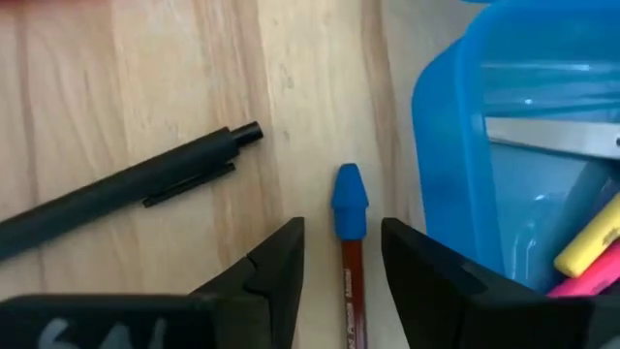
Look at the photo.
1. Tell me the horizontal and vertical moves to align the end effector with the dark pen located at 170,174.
left 1.9 inches; up 1.0 inches
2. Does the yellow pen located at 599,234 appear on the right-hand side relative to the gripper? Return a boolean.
true
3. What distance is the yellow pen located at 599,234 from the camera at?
4.2 inches
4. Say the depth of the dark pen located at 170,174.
3.3 inches
